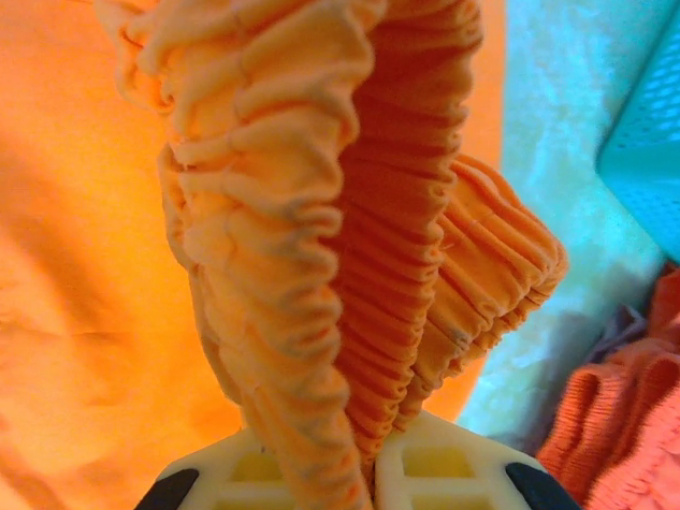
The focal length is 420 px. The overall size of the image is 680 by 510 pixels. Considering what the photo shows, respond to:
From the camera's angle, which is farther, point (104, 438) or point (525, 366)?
point (525, 366)

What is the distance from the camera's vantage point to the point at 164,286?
19.1 cm

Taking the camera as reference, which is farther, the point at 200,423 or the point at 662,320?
the point at 662,320

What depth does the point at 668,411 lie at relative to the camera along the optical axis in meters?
0.299

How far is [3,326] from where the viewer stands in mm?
169

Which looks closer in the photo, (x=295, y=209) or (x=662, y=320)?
(x=295, y=209)

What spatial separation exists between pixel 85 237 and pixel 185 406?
0.092 meters

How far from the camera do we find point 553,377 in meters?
0.362

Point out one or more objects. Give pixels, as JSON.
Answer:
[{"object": "gathered elastic waistband", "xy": [319, 213]}]

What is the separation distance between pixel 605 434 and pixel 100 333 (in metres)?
0.350

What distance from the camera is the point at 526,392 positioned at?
34.9cm

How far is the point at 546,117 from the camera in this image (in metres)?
0.296

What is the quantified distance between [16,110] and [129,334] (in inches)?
3.89

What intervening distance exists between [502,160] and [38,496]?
12.31 inches

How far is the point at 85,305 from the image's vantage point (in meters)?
0.178

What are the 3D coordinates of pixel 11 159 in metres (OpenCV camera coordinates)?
(-0.124, -0.036, 0.157)

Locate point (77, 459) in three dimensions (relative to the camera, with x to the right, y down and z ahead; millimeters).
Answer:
(-116, 90, 184)

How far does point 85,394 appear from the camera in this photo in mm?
185
